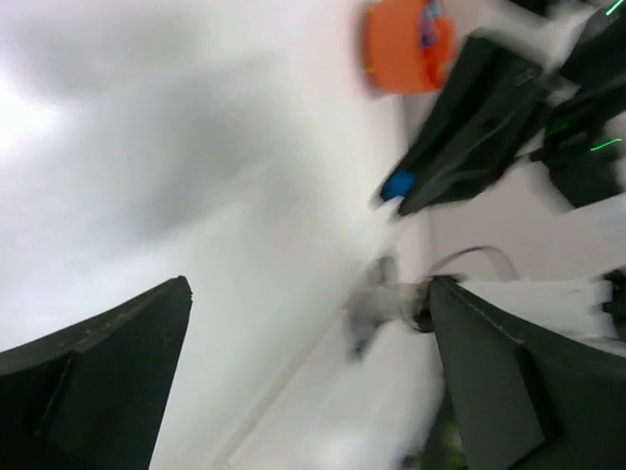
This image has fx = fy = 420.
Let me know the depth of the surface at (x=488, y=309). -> 4.2 inches
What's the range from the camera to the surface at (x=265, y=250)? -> 18.8 inches
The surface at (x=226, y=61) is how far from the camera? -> 15.8 inches
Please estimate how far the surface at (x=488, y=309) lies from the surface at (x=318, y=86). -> 19.1 inches
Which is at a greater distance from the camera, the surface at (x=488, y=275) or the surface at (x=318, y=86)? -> the surface at (x=488, y=275)
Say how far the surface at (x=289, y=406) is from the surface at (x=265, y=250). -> 8.4 inches
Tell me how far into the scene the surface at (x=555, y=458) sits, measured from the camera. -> 2.7 inches
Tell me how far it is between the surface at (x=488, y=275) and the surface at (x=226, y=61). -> 30.2 inches
